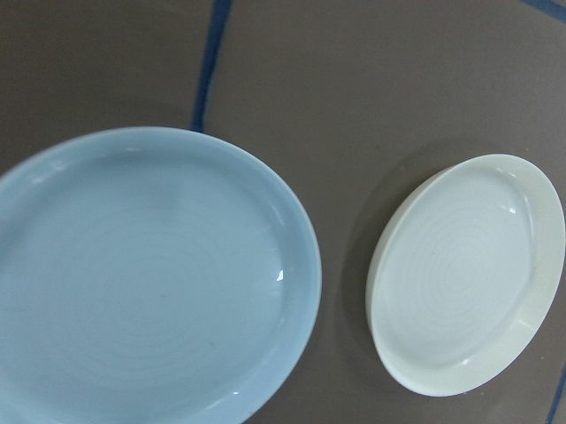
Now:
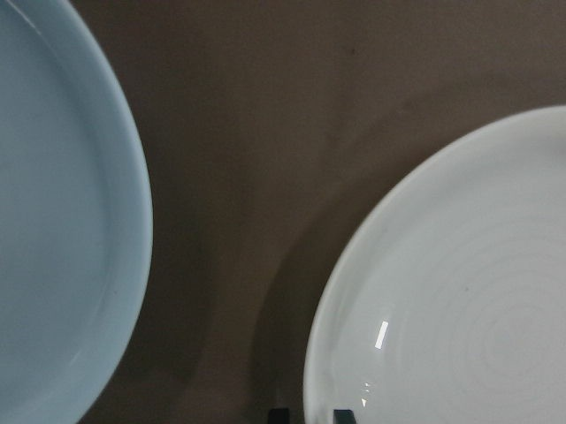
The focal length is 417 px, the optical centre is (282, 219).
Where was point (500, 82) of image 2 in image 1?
[438, 141]
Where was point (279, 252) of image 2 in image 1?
[347, 257]
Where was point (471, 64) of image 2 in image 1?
[424, 136]
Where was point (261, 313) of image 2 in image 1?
[343, 291]
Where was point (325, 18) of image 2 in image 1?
[352, 132]
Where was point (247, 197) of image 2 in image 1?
[328, 233]
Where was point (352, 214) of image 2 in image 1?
[379, 228]
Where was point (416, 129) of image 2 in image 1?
[403, 176]
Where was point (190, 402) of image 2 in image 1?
[316, 348]
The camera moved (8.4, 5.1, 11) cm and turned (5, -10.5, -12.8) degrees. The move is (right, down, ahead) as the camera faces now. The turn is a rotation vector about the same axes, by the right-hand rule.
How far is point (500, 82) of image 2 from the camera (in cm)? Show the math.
Match in image 1: (438, 141)
Lens distortion: small
With the camera's turn undone = (438, 141) rotated by (-5, 10.5, 12.8) degrees = (541, 221)
Disparity in y = 221 - 82 = 139 px
Pixels from centre = 221 - 219 = 2 px
Depth = (focal length · move down - pixels from centre · move ahead) / disparity = (417 · 5.1 - 2 · 11) / 139 = (2126.7 - 22) / 139 = 2104.7 / 139 = 15.1 cm
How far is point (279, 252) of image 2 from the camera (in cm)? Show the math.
Match in image 1: (347, 257)
Lens distortion: small
With the camera's turn undone = (347, 257) rotated by (-5, 10.5, 12.8) degrees = (414, 320)
Disparity in x = 414 - 279 = 135 px
Pixels from centre = 414 - 282 = 132 px
Depth = (focal length · move right - pixels from centre · move ahead) / disparity = (417 · 8.4 - 132 · 11) / 135 = (3502.8 - 1452) / 135 = 2050.8 / 135 = 15.2 cm
